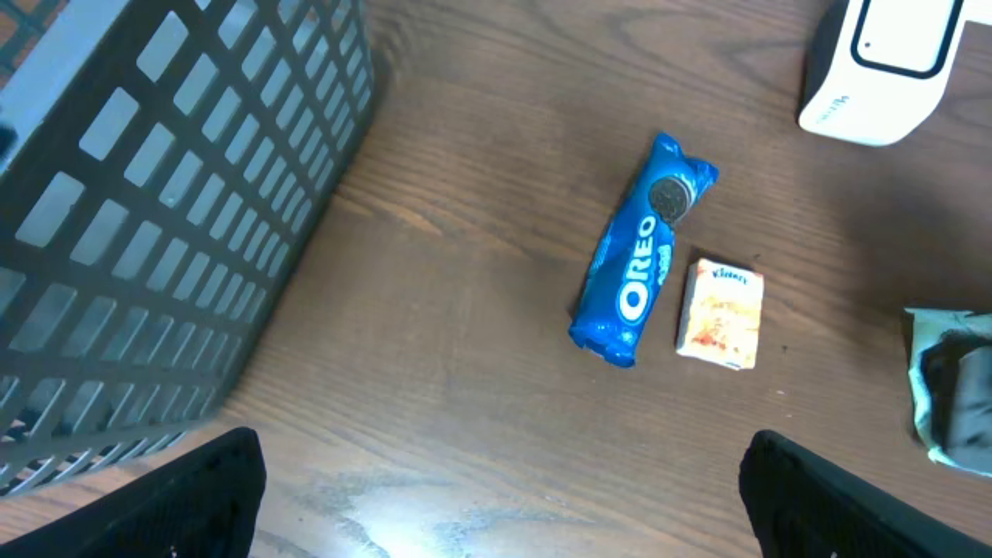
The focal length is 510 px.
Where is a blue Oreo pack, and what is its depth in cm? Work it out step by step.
Position in the image: (631, 262)
Opposite edges: (605, 234), (670, 263)
Apparent size = √((670 − 605)² + (263 − 234)²) = 71 px
Actual size ≈ 5.7 cm
Depth = focal length × actual size / apparent size = 510 × 5.7 / 71 = 40.9 cm
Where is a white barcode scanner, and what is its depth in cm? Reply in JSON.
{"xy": [884, 48], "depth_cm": 39.2}
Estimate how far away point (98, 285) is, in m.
0.20
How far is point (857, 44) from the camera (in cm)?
39.3
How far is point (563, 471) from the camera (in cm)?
37.4
